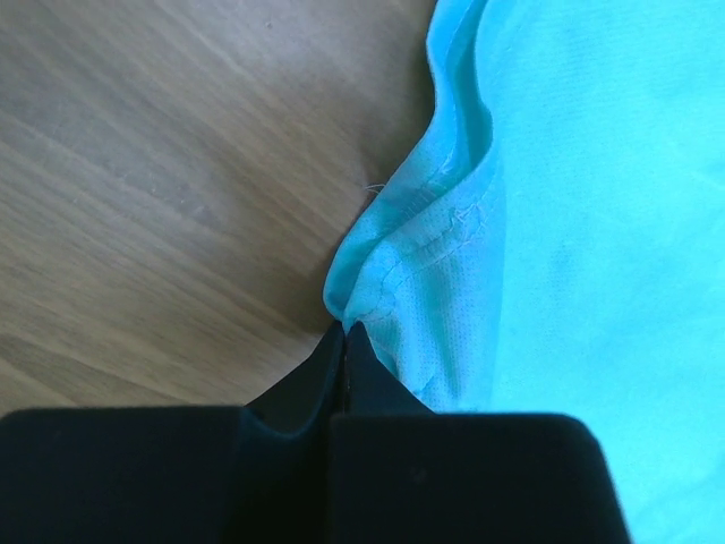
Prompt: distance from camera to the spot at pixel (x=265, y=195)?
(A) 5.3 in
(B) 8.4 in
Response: (A) 5.3 in

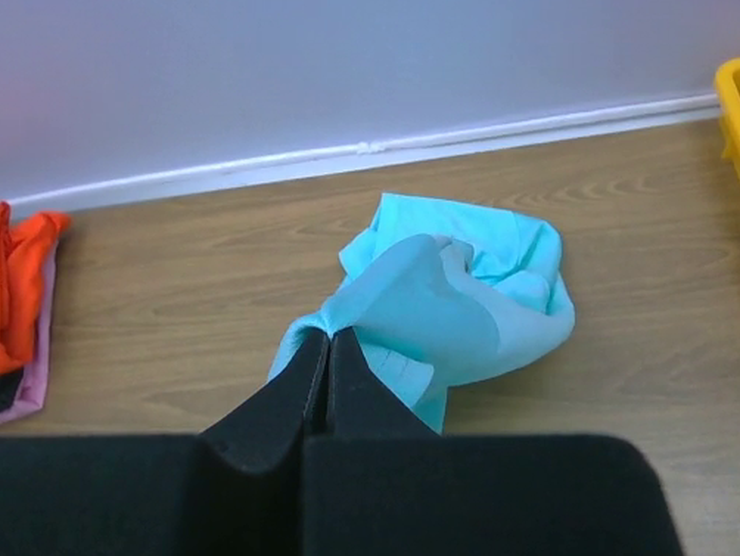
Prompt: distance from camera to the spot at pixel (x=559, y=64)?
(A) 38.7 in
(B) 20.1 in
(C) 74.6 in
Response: (B) 20.1 in

